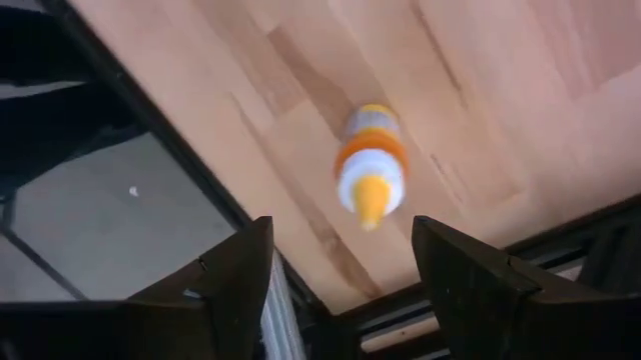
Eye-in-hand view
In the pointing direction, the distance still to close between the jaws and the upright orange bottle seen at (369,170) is 3.0 cm.
